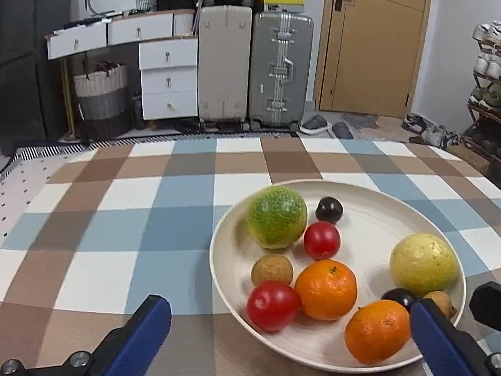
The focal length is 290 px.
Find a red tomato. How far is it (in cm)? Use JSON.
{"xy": [273, 305], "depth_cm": 17.9}
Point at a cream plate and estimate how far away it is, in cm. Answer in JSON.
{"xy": [374, 222], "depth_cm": 30.7}
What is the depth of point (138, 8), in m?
1.454
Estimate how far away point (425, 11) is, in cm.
187.3
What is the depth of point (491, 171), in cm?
147.8
